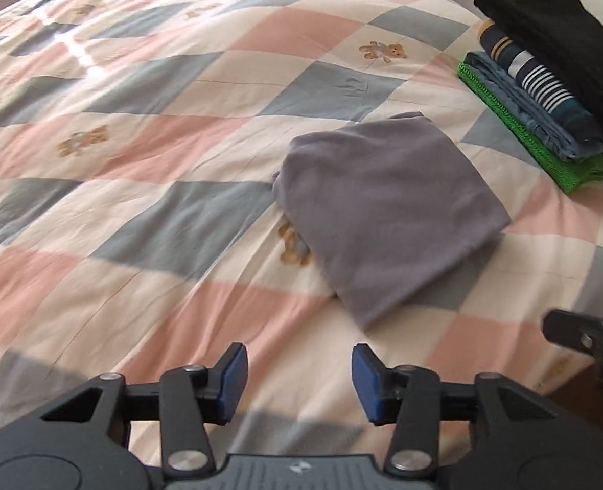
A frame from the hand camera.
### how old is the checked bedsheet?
Can't tell from a photo.

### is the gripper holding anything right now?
No, its jaws are open and empty.

### How far off is the spot at pixel (x=429, y=321) from whoever took this picture? Tell me briefly.
It's 34.9 centimetres away.

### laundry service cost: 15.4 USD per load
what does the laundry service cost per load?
It costs 15.4 USD per load.

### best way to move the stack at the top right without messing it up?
Support it from underneath and keep it level so the folded layers don't slide apart.

